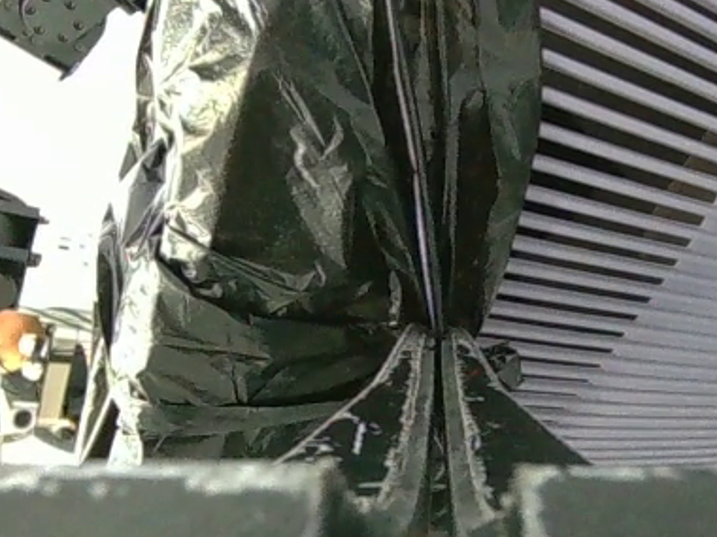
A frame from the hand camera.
farther one between the spot at pixel (310, 249) and the spot at pixel (708, 142): The spot at pixel (708, 142).
depth reading for the spot at pixel (589, 266): 15.4 centimetres.
dist the spot at pixel (638, 253) to the spot at pixel (310, 249): 7.8 centimetres.
